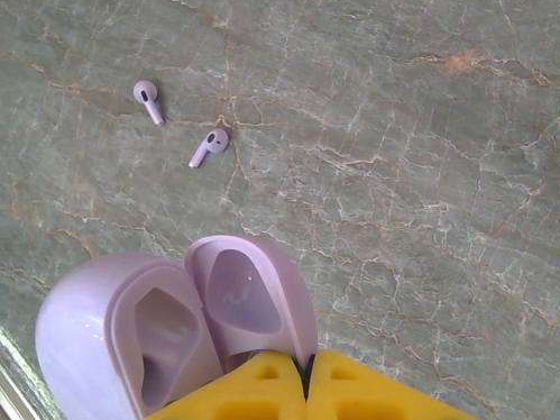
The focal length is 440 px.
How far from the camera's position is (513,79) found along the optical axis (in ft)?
0.772

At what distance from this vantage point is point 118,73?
324mm

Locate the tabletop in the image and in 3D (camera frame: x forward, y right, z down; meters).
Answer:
(485, 167), at (0.236, 0.114, -0.023)

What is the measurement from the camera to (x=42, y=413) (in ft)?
1.033

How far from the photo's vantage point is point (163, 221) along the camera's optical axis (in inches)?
11.77

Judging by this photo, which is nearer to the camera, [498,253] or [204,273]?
[204,273]

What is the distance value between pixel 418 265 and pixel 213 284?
7.16 inches

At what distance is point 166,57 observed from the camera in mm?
311

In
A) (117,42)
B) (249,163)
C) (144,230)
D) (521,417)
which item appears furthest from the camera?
(117,42)

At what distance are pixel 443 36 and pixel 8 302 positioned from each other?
13.86 inches

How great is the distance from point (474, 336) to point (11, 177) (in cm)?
34.3

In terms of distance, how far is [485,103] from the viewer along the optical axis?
239 mm

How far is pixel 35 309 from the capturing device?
1.072 feet

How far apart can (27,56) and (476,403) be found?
1.301ft

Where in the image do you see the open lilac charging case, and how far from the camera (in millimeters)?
(148,336), 78 millimeters

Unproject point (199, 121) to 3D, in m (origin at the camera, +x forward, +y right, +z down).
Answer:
(0.298, -0.054, -0.059)

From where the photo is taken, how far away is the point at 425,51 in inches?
9.95

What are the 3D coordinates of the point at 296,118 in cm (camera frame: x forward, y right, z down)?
(27.5, 1.1, -5.7)

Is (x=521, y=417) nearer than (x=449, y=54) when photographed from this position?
Yes
